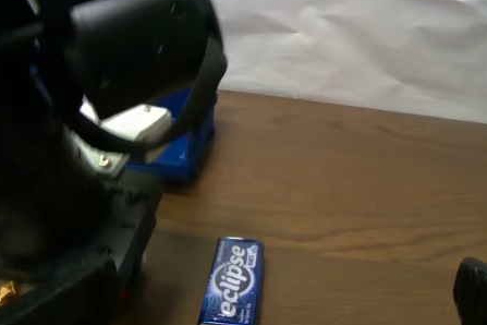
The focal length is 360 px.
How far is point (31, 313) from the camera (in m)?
0.062
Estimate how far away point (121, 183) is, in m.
0.203
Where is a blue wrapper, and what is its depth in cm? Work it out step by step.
Position in the image: (233, 290)
Edge pixels: (207, 287), (260, 293)
Apparent size = sqrt((260 - 207)^2 + (293 - 287)^2) = 53 px
Real size ≈ 3.7 cm
Depth = focal length * real size / apparent size = 360 * 3.7 / 53 = 25.1 cm
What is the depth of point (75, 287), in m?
0.071
